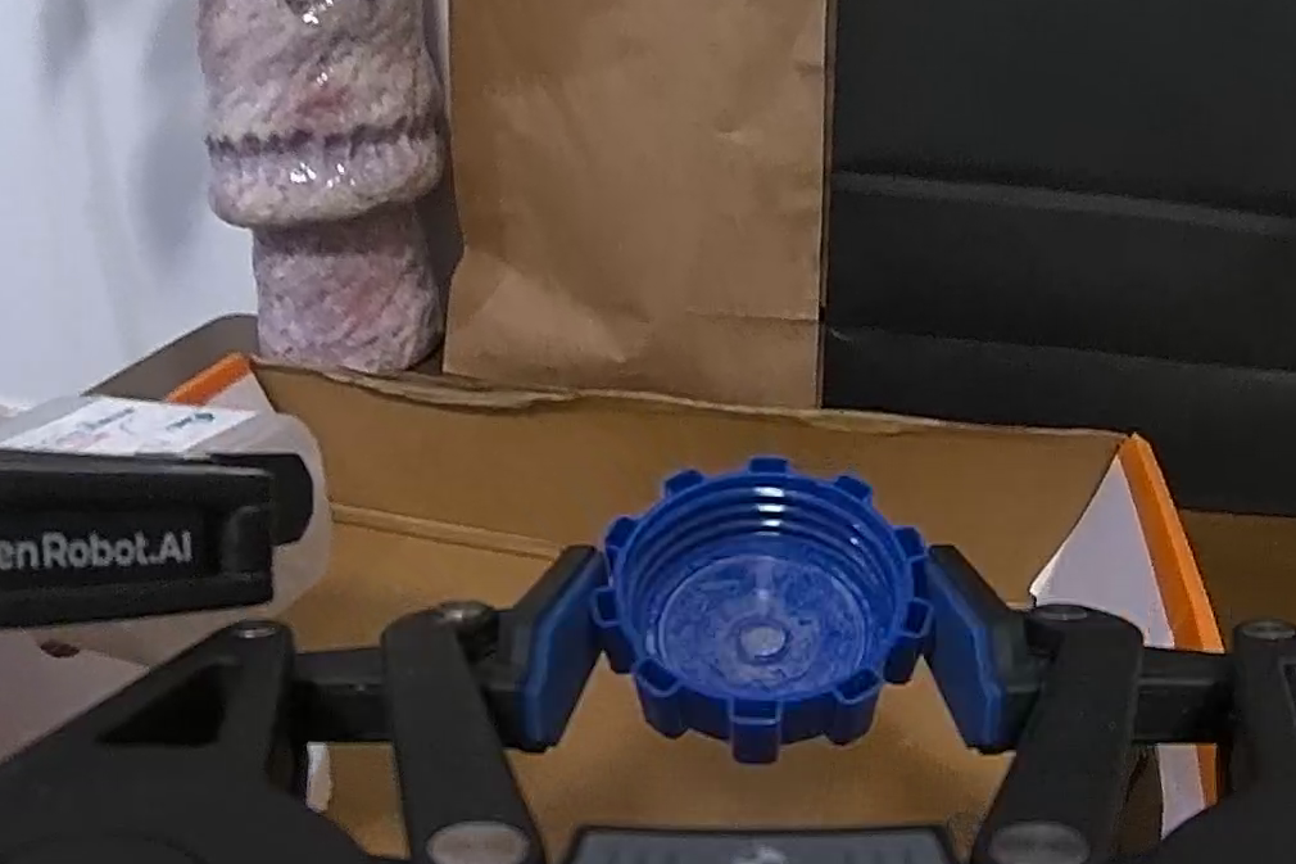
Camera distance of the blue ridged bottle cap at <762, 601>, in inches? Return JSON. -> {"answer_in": 5.6}
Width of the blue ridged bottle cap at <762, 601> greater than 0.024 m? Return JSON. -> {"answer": true}
